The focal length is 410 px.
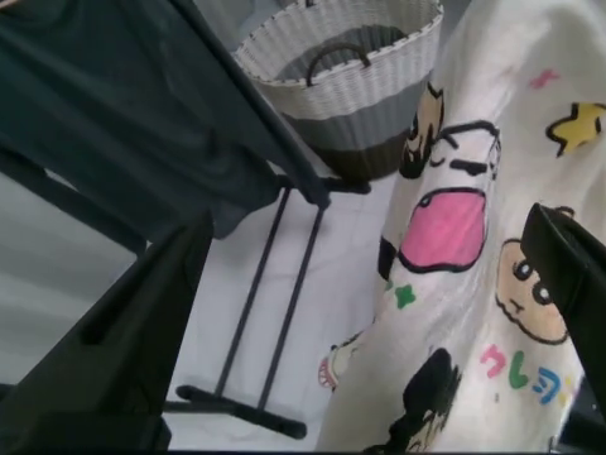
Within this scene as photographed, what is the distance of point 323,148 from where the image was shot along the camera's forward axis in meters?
1.19

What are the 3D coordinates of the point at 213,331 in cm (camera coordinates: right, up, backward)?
(-26.9, -32.1, -128.6)

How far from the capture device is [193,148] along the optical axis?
78.2cm

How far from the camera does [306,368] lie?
3.702ft

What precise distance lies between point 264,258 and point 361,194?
37.2 centimetres

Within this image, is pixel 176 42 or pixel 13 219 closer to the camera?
pixel 176 42

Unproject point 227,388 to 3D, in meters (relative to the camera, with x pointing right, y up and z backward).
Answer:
(-0.211, -0.460, -1.187)

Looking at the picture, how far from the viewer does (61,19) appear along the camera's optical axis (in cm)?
55.8

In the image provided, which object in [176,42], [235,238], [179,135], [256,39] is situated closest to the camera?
[176,42]

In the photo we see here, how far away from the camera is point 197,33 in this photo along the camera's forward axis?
1.936 feet

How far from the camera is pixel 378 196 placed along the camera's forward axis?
1285mm

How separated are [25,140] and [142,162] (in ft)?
0.58

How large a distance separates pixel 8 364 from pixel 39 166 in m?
0.77

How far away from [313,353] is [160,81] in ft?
2.60

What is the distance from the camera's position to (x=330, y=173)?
1351mm

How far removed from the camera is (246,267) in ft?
4.39

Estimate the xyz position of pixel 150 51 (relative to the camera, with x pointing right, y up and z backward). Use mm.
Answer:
(-217, 253, -606)

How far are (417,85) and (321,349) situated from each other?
746 millimetres

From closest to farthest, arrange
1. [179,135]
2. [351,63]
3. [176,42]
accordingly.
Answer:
[176,42] → [179,135] → [351,63]

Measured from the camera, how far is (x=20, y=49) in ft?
1.89

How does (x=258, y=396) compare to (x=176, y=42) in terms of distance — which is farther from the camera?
(x=258, y=396)

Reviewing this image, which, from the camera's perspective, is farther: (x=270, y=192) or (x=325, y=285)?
(x=325, y=285)

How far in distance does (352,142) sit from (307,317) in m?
0.52
